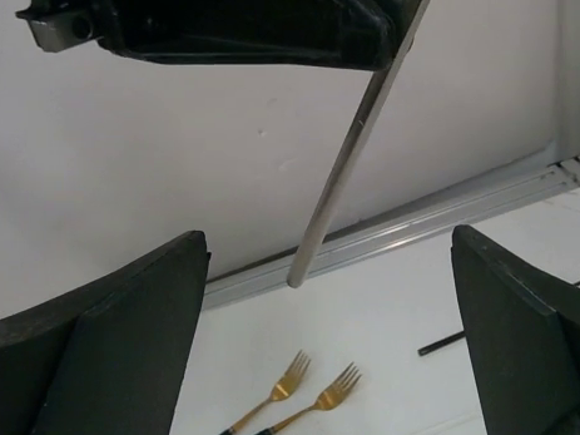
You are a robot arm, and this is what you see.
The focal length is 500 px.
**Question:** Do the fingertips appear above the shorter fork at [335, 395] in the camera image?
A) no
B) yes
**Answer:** B

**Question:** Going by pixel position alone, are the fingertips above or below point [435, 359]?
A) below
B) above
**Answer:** B

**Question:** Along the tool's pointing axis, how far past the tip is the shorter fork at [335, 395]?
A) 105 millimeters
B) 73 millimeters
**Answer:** B

